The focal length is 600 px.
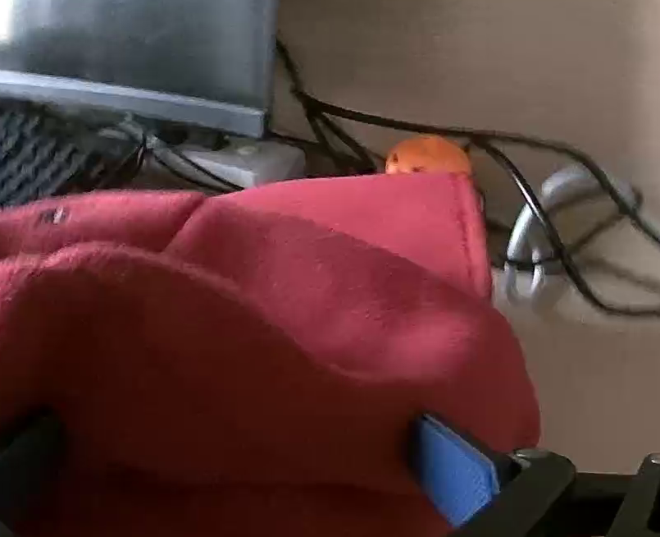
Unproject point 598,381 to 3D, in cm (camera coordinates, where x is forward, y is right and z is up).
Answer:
(35.5, 16.7, -6.9)

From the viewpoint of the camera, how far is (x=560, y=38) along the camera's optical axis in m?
0.334

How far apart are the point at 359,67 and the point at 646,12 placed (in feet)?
0.639

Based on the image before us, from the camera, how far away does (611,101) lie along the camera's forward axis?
336 millimetres

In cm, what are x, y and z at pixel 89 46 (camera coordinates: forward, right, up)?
(35.4, -14.8, 14.1)

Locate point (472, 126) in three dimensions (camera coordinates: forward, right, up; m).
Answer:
(0.388, 0.093, 0.090)

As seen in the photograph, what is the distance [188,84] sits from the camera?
1.095 feet

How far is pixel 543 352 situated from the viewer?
0.371 metres

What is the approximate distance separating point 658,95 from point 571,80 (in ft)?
0.184

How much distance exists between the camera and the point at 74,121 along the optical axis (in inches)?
18.29

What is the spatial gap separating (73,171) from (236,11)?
190mm

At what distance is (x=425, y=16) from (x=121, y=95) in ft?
0.643

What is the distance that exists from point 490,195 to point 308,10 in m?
0.174

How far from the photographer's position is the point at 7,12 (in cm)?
37.5

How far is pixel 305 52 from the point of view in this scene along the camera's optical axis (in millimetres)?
417

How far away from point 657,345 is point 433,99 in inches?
8.54

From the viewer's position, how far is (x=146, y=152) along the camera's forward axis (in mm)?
453

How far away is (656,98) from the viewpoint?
0.321 metres
